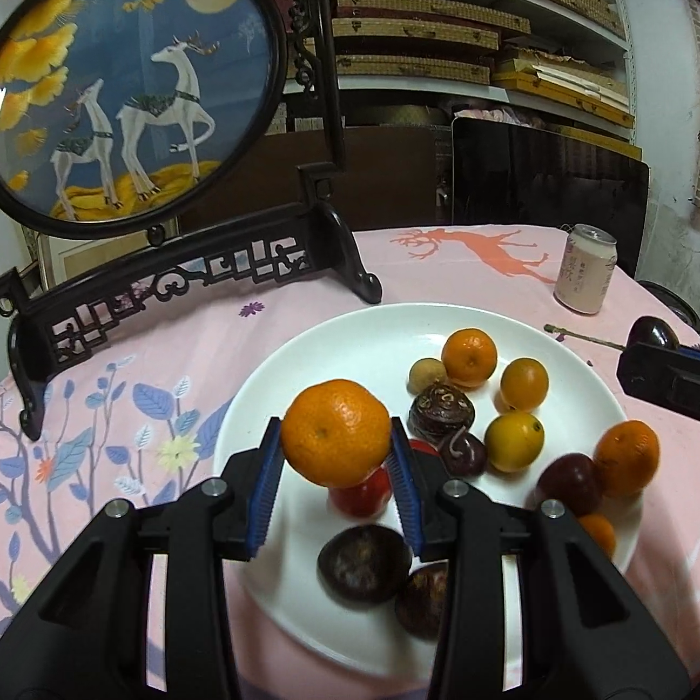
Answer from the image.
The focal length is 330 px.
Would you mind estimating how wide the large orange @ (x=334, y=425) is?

3.6 centimeters.

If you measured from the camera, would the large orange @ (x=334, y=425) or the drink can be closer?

The large orange.

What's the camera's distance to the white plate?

25.3 centimeters.

